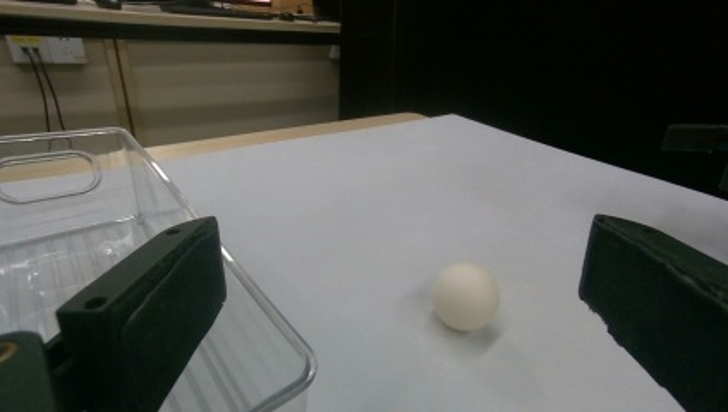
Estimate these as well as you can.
<question>What distance separates the spot at pixel column 545, row 261 from the camera? Use a full sentence.</question>
<answer>The estimated depth of the spot at pixel column 545, row 261 from the camera is 12.0 inches.</answer>
<question>I need to know if the spot at pixel column 30, row 266 is closer than 3.8 inches to the camera. Yes or no?</question>
<answer>No.</answer>
<question>Seen from the camera, which is farther off, the spot at pixel column 591, row 115 or the spot at pixel column 394, row 301? Use a full sentence.</question>
<answer>Between the spot at pixel column 394, row 301 and the spot at pixel column 591, row 115, the one that lies farther from the camera is the spot at pixel column 591, row 115.</answer>
<question>Give me the depth of the spot at pixel column 443, row 327. Use a full sentence.</question>
<answer>The spot at pixel column 443, row 327 lies at roughly 9.1 inches from the camera.</answer>
